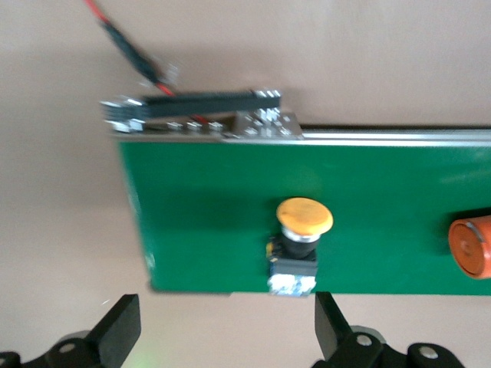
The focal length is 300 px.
From the wrist camera view, how far is the orange can @ (469, 234) from the fingertips?
[A] 12 centimeters [B] 26 centimeters [C] 18 centimeters
Answer: C
is the gripper right of the yellow-capped button @ (304, 216)
[A] No [B] Yes
Answer: A
How far must the end effector move forward until its tips are level with the yellow-capped button @ (304, 216)?
[A] 5 centimeters [B] 8 centimeters
Answer: A
My hand camera: how far up or down to the yellow-capped button @ (304, 216) from my aim?
[A] down: 4 centimeters [B] up: 4 centimeters
Answer: B
